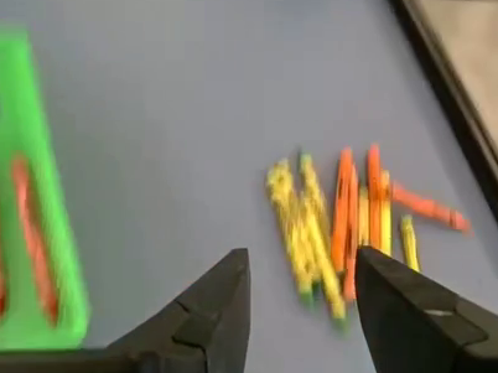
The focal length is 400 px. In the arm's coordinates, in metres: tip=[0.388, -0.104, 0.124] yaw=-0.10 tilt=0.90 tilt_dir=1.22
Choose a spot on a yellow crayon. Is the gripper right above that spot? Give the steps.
Yellow crayon: at (408, 231)
Spot straight below the gripper: (213, 344)
Offset right in the picture: about 0.132 m
Offset up in the picture: about 0.081 m
Picture right, in the arm's axes = (cos(yaw), sin(yaw)) = (cos(-0.10), sin(-0.10)) = (0.995, -0.100)
Picture up, in the arm's axes = (-sin(yaw), cos(yaw)) = (0.100, 0.995)
Move = offset right * picture right + offset up * picture up = 0.132 * (0.995, -0.100) + 0.081 * (0.100, 0.995) = (0.139, 0.067) m
New position = tip + move = (0.388, -0.104) + (0.139, 0.067) = (0.527, -0.037) m
Distance to move = sqrt(0.139^2 + 0.067^2) = 0.154 m
Lined up (within 0.02 m)? 0.154 >= 0.02, so no
